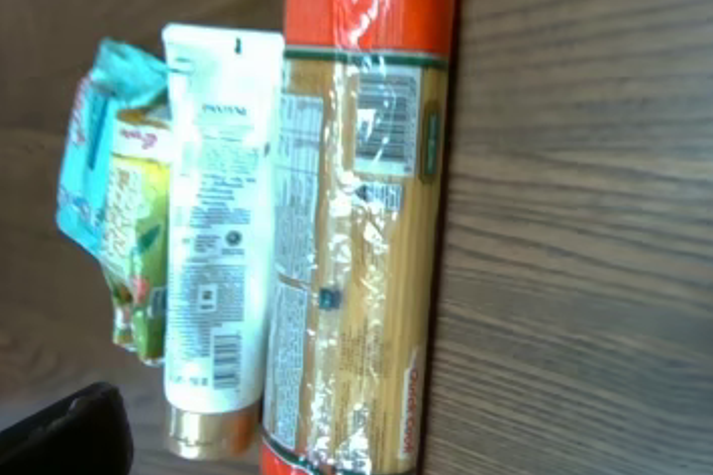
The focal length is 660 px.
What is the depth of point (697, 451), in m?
0.23
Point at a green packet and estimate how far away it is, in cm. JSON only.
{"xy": [132, 253], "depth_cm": 33.5}
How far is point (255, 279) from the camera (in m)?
0.33
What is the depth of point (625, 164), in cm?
24.6
